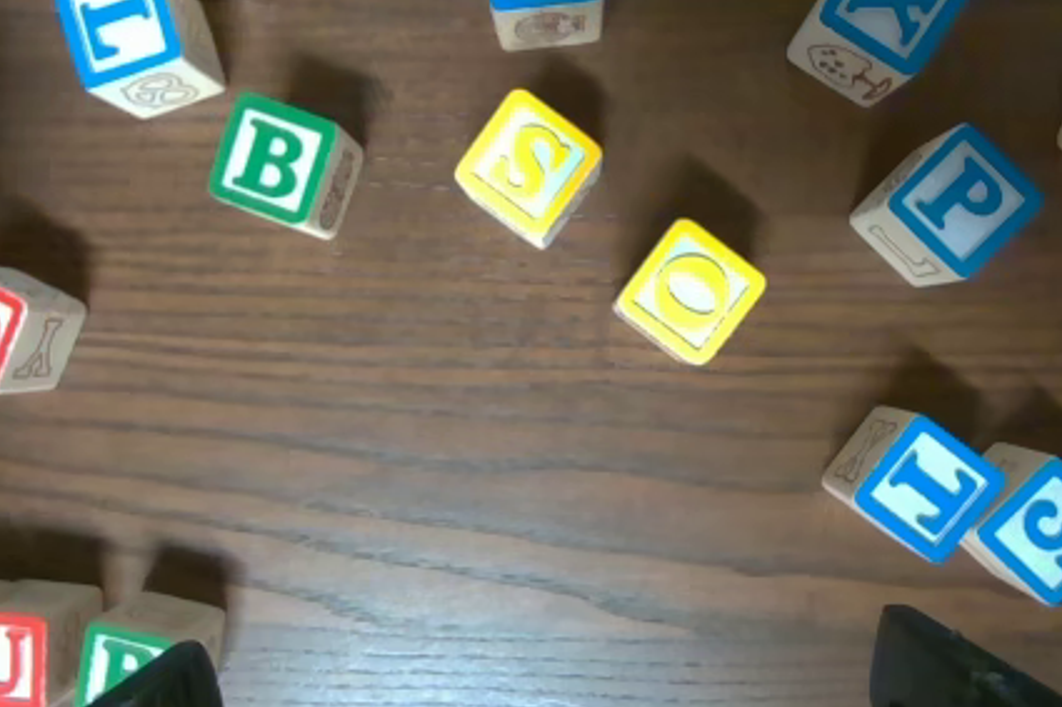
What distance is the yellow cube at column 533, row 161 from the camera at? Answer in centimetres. about 21.6 centimetres
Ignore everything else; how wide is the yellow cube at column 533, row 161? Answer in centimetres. about 3.2 centimetres
